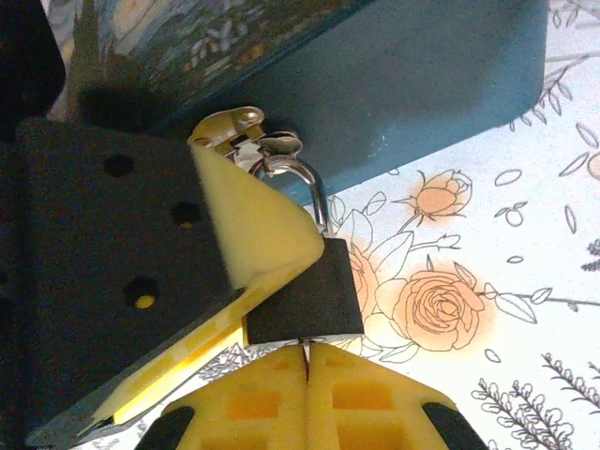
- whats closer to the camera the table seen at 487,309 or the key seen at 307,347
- the key
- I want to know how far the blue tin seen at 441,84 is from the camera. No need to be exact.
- approximately 10cm
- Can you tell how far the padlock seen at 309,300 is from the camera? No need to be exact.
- approximately 9cm
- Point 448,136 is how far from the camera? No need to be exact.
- approximately 13cm
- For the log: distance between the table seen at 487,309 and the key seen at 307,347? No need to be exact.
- approximately 6cm
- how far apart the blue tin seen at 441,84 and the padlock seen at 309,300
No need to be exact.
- approximately 7cm
